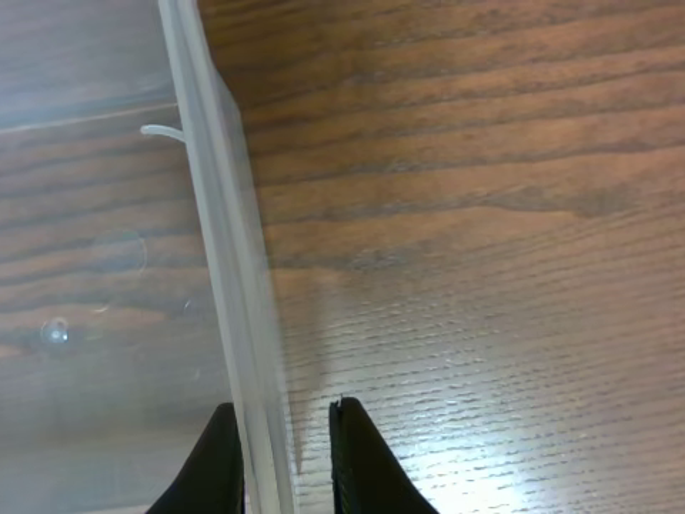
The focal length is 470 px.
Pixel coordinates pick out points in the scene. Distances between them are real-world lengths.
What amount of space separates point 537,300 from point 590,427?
56mm

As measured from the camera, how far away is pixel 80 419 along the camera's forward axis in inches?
7.18

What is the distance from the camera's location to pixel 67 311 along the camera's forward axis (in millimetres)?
177

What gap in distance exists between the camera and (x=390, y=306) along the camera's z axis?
0.181 meters

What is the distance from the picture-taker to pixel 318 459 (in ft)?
0.612

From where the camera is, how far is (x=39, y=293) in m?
0.176

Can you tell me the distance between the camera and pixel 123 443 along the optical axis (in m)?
0.184

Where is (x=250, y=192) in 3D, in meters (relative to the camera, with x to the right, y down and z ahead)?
(-0.035, -0.025, 0.174)

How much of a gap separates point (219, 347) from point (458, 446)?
10.3 centimetres

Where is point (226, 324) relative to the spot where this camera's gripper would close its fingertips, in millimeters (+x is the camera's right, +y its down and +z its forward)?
(-38, -7, 84)

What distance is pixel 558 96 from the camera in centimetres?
17.4

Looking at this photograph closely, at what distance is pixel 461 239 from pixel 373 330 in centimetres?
4.9

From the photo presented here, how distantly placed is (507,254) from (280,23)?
12.1 cm

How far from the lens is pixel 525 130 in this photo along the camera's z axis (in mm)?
175

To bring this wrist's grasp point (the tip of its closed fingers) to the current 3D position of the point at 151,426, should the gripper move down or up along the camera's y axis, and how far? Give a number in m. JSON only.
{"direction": "down", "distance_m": 0.035}

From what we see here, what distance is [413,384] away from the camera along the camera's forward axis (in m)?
0.185

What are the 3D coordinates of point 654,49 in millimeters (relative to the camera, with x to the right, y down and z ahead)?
(112, -75, 173)

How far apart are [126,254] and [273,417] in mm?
86

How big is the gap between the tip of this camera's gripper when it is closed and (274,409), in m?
0.094

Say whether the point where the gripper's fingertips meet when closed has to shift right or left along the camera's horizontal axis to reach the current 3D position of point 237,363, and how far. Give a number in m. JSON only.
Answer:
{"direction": "left", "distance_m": 0.034}

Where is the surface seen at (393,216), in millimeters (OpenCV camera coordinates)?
(19, -15, 177)

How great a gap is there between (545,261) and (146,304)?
155 mm
